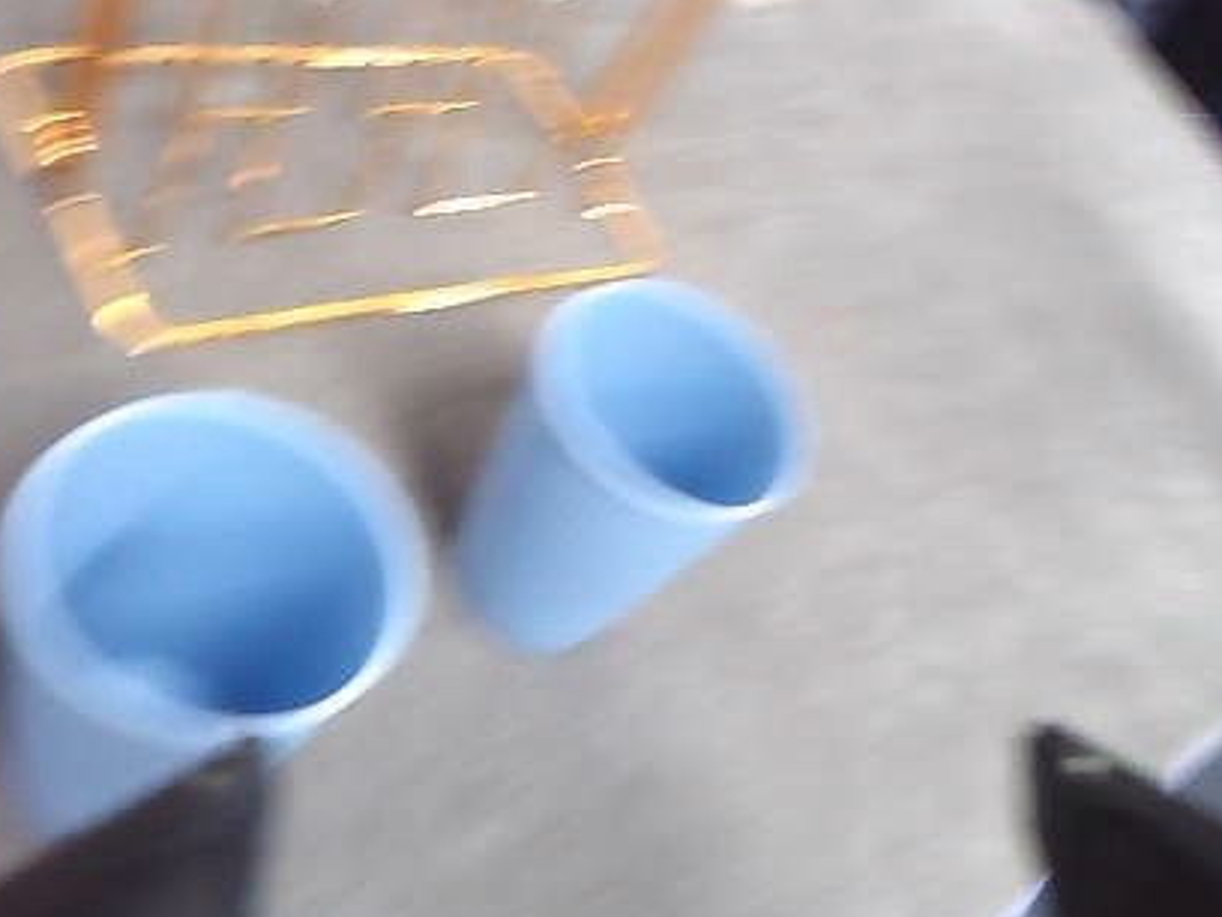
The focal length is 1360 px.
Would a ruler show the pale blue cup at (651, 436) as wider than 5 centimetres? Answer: Yes
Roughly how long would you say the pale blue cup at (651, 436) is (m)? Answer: 0.12
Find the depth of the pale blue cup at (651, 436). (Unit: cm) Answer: 44
